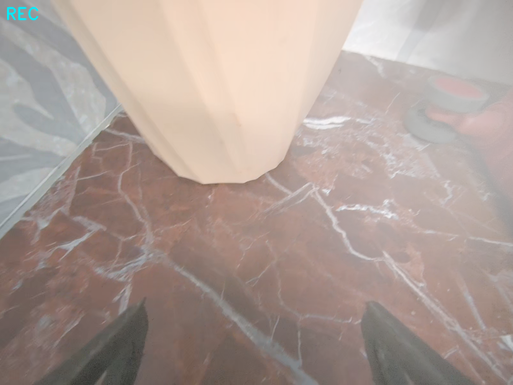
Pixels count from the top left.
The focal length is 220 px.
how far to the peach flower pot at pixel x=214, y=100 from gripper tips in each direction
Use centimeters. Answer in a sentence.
It's 2.0 cm left, 7.7 cm up and 5.6 cm forward.
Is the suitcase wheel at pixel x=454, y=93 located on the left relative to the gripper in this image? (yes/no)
No
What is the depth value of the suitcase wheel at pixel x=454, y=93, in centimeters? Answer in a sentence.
It's 21.8 cm away.
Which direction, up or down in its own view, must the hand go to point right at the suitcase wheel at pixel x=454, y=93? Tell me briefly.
Up, in the image.
